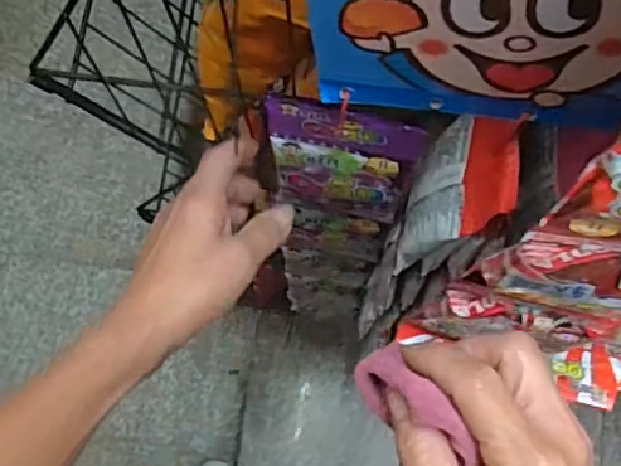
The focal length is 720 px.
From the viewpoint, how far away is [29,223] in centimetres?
132.7

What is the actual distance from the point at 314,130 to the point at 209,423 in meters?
0.875

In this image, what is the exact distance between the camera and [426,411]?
0.307 m

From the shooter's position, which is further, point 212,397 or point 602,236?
point 212,397

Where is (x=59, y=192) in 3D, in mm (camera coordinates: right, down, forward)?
(-470, -77, 1352)

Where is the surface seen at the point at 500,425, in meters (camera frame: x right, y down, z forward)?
(0.077, 0.077, 0.292)

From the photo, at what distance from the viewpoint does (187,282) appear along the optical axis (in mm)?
379

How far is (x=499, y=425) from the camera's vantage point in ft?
0.960

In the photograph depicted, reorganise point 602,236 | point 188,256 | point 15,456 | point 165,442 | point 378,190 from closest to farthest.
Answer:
point 602,236 → point 15,456 → point 188,256 → point 378,190 → point 165,442

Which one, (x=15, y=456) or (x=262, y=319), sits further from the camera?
(x=262, y=319)

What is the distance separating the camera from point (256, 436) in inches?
47.79

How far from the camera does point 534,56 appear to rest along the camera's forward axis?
0.314 m

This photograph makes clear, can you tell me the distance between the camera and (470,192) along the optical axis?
41.7cm

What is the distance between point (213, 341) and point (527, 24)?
1.017 m

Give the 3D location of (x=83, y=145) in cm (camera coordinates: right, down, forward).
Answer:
(-44.1, -17.0, 140.2)

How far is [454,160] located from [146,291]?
200 mm

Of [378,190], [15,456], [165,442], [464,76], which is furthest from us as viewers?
[165,442]

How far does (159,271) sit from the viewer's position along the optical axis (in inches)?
14.96

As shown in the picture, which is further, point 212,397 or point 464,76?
point 212,397

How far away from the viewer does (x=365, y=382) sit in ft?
1.108

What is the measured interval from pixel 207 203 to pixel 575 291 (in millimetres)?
199

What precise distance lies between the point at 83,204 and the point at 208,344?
13.82 inches
